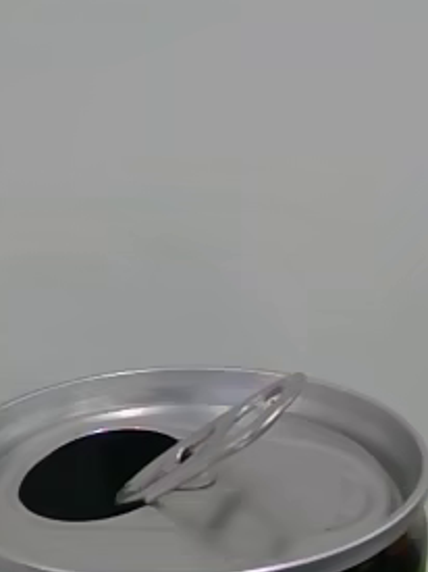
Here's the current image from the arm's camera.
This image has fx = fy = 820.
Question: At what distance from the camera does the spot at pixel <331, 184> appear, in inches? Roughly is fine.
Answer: 9 in

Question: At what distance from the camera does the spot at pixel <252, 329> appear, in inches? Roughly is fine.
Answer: 9 in

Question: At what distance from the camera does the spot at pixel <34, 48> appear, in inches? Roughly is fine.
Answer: 7 in

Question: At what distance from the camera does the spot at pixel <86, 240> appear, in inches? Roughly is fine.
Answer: 8 in

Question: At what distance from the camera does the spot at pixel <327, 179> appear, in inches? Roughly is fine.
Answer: 9 in

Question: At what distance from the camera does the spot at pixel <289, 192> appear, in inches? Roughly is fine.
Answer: 9 in

